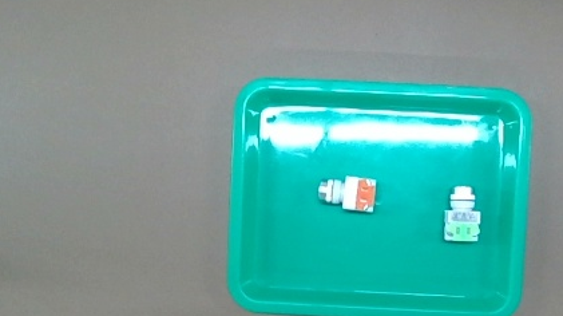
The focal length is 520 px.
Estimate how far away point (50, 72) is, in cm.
60.8
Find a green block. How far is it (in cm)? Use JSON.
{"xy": [462, 217], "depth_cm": 58.0}
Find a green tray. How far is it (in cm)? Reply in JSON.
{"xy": [381, 95], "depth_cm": 58.4}
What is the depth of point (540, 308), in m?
0.612
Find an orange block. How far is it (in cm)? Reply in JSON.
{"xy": [351, 192], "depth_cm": 58.8}
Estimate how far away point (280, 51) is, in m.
0.604
